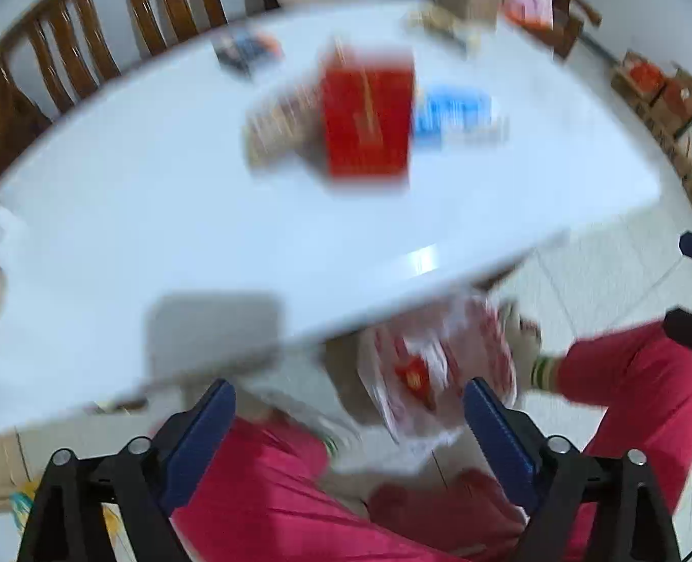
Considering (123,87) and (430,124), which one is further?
(123,87)

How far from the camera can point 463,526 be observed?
1.139 ft

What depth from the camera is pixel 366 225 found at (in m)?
0.213

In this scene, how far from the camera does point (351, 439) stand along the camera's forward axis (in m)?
0.616

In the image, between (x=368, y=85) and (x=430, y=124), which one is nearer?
(x=368, y=85)

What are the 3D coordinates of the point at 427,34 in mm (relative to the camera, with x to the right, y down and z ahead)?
(106, -328, 307)

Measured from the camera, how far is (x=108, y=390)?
18.2 cm

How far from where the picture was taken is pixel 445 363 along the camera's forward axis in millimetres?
617

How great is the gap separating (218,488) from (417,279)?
222 mm

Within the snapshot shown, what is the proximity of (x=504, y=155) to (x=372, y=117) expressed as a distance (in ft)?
0.442

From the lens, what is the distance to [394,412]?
1.713 ft

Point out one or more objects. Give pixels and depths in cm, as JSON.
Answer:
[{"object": "blue-and-white box", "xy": [452, 117], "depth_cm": 21.5}, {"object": "red box", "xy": [369, 122], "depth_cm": 17.4}, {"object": "white tabletop", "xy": [198, 219], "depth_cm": 22.3}, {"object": "red paper cup", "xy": [414, 378], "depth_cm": 59.9}]

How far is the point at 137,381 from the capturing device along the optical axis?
0.605ft

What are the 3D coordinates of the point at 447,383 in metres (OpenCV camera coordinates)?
(0.212, 0.211, 0.600)

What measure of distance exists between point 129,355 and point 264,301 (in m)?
0.119

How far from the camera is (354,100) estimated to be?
0.162m

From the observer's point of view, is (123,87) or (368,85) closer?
(368,85)

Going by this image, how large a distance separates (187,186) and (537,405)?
821 mm
